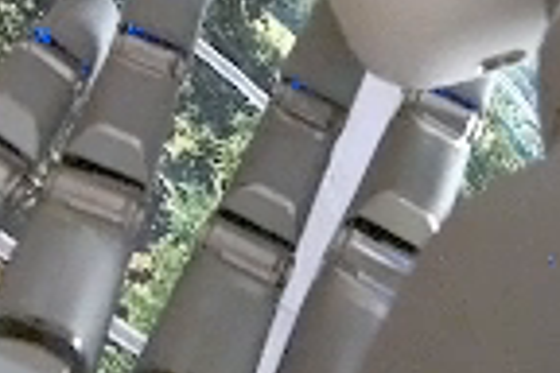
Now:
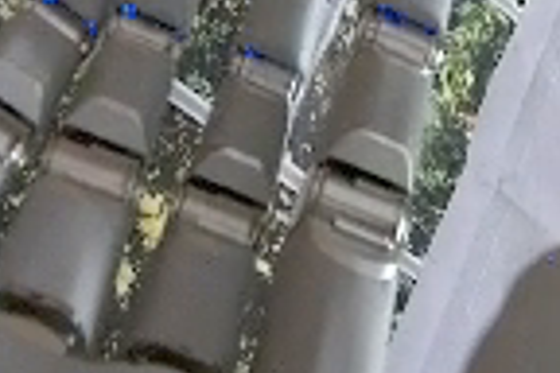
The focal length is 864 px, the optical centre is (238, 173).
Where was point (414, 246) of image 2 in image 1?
hidden
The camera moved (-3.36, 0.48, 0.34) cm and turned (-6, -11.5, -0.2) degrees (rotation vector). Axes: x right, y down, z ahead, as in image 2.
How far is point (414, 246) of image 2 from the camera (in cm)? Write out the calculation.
Same point in image 1: hidden, so can't triangulate
Depth by eye ≈ 55.0 cm
